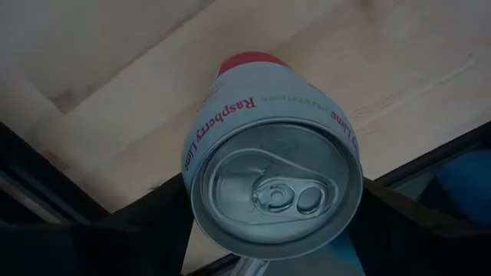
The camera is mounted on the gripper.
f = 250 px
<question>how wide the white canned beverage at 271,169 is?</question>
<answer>My estimate is 0.061 metres.</answer>
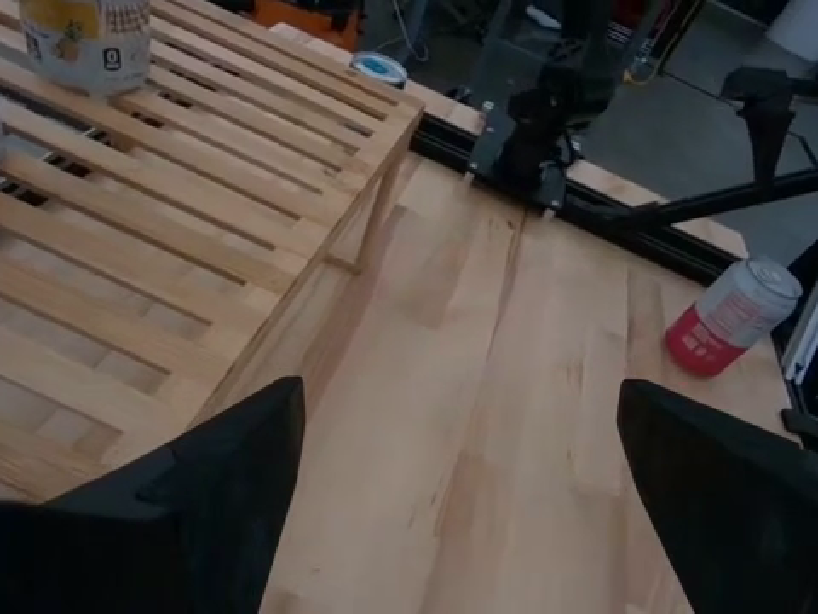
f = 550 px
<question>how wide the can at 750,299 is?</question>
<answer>My estimate is 0.064 metres.</answer>
